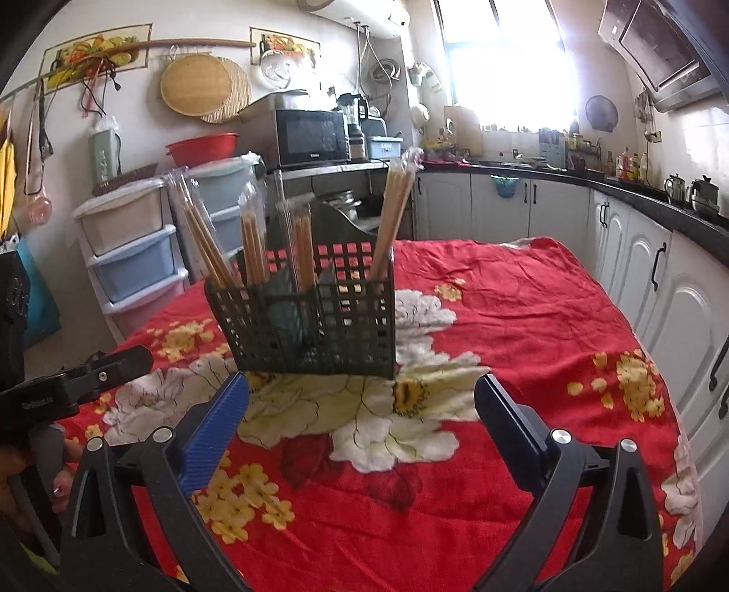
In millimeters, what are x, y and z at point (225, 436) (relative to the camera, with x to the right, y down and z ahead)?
(-49, 49, 83)

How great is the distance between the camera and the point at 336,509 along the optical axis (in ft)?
0.474

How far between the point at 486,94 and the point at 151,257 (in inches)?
100.68

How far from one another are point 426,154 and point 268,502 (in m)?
2.462

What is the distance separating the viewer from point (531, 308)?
31.3 centimetres

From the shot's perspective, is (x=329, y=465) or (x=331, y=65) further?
(x=331, y=65)

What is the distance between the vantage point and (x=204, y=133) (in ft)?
3.171

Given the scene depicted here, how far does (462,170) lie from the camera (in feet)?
5.294

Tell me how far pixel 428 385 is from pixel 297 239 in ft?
0.519

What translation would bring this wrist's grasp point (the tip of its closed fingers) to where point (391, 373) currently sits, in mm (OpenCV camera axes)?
(26, 31, 120)

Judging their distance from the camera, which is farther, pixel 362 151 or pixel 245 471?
pixel 362 151

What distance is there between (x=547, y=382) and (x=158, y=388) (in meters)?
0.404

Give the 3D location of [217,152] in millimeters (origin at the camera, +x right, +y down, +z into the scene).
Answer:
(-519, -530, 808)

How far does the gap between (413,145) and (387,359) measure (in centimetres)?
219.2

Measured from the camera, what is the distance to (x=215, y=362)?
0.916ft

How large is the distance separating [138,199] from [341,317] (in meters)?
0.829

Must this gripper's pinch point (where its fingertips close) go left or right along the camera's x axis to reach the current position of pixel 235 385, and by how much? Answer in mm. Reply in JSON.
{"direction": "left", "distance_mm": 50}

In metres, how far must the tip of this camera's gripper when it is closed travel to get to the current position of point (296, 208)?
0.099

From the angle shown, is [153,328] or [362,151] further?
[362,151]

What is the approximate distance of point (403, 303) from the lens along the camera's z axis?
1.217 feet

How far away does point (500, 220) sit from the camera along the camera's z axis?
161.2cm

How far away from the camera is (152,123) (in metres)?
0.745

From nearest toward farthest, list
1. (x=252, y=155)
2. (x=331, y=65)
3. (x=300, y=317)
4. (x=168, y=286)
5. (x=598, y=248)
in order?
1. (x=300, y=317)
2. (x=168, y=286)
3. (x=252, y=155)
4. (x=598, y=248)
5. (x=331, y=65)

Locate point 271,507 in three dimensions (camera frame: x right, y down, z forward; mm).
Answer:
(-62, 142, 145)

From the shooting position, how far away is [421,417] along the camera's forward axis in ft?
0.686

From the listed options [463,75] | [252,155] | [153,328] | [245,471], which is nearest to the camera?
[245,471]

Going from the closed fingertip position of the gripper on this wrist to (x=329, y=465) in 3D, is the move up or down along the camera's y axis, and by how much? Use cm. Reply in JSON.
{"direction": "down", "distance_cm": 8.4}
